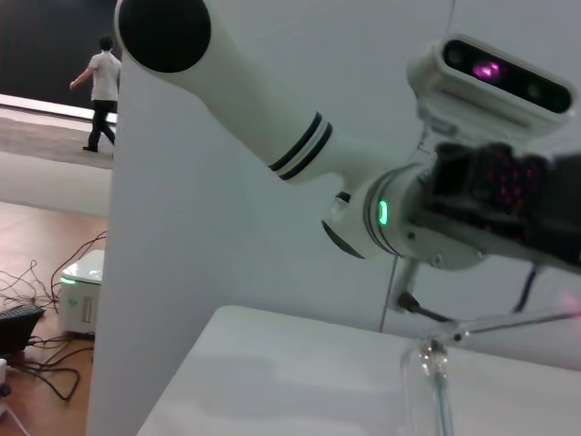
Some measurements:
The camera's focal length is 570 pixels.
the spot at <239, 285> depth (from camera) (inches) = 30.9
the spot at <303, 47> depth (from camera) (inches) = 27.6
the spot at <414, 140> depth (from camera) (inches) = 28.3
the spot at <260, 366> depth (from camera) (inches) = 24.4
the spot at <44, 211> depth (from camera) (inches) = 156.7
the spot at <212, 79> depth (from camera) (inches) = 15.2
